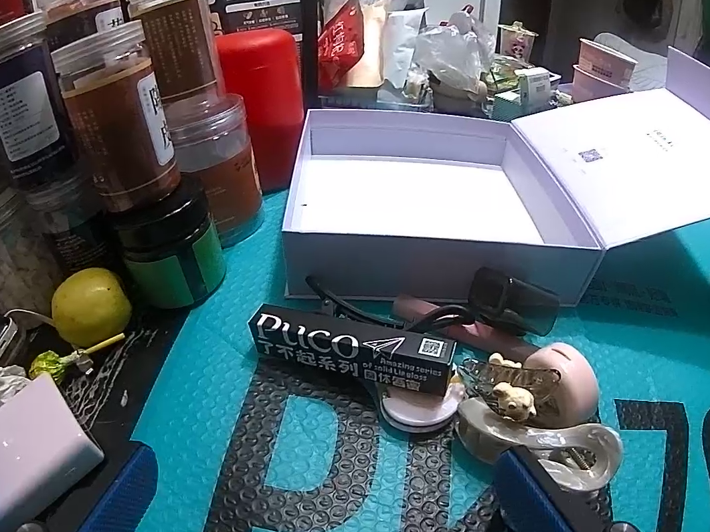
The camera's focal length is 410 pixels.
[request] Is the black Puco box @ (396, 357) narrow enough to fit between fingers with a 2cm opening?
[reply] no
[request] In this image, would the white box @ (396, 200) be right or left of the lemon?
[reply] right
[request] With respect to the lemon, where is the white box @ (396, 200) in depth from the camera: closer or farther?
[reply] farther
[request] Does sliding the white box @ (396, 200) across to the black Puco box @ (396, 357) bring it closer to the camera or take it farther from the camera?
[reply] closer
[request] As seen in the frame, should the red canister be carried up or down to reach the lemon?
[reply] down
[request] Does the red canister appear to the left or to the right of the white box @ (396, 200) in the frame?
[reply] left
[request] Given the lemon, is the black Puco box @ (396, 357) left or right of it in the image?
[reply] right
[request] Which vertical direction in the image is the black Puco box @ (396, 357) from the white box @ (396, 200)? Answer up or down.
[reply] down
